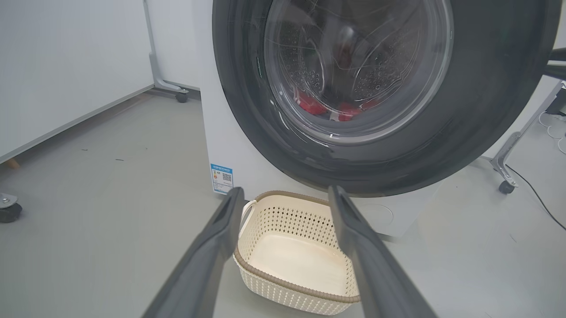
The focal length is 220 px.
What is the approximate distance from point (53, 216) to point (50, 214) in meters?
0.011

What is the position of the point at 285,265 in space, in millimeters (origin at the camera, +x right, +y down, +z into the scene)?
(5, 234, 530)

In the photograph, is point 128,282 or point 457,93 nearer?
point 457,93

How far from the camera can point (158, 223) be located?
574 mm

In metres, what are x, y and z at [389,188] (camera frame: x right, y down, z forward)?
(0.186, 0.033, 0.379)

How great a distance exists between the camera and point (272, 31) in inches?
15.33

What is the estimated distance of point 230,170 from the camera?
58.2 cm

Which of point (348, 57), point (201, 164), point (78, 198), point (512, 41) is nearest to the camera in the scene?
point (512, 41)

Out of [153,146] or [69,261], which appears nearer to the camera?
[69,261]

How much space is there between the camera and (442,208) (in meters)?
0.780

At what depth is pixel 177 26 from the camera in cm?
94.9

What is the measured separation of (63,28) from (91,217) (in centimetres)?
61.3

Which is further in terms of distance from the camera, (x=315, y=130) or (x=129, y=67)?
(x=129, y=67)

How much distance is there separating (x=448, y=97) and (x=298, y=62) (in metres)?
0.276

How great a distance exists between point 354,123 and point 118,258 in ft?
1.995

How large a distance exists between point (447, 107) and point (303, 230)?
0.414m

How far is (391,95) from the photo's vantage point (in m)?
0.414

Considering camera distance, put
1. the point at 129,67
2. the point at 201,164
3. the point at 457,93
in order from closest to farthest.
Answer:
1. the point at 457,93
2. the point at 201,164
3. the point at 129,67

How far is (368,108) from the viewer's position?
446mm

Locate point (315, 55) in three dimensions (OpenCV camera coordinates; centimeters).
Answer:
(6.3, -22.9, 43.1)

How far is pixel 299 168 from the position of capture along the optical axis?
0.447 m

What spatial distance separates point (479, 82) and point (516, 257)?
0.685 metres
